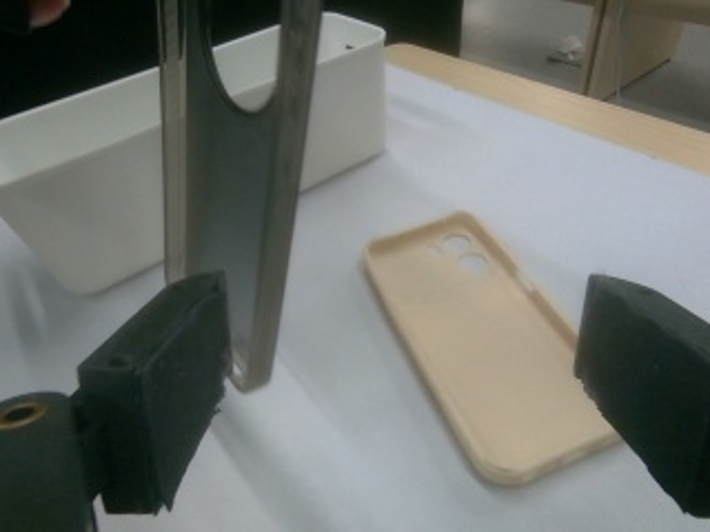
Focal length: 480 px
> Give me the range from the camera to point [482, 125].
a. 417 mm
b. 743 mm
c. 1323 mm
a
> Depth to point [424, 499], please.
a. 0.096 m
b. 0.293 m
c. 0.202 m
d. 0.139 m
c
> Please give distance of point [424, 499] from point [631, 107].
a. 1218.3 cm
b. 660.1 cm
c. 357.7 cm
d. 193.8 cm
d
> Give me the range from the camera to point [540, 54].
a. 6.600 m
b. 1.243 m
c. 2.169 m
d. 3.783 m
c
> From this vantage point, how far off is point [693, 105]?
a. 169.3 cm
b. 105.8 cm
a
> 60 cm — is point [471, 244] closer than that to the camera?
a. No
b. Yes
b
